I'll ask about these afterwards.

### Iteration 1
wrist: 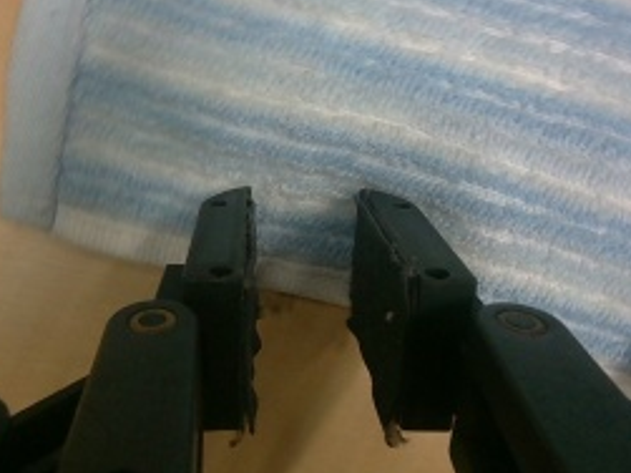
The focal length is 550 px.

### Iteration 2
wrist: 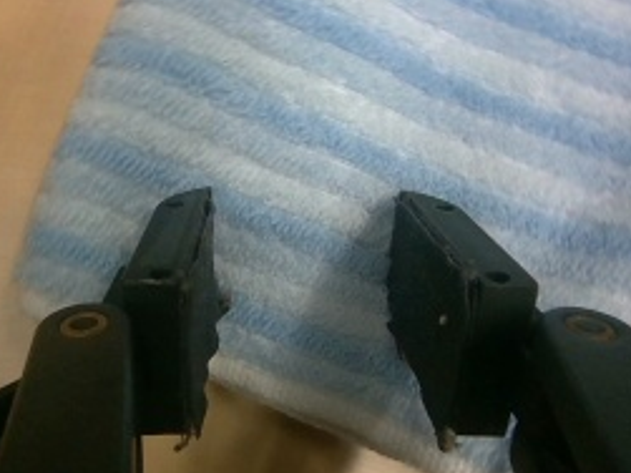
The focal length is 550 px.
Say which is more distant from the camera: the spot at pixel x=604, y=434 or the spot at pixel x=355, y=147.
the spot at pixel x=355, y=147
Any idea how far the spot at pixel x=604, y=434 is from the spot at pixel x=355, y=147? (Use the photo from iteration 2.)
63 millimetres
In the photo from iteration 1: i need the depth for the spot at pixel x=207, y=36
102 millimetres
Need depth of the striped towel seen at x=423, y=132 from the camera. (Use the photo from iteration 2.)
109 millimetres
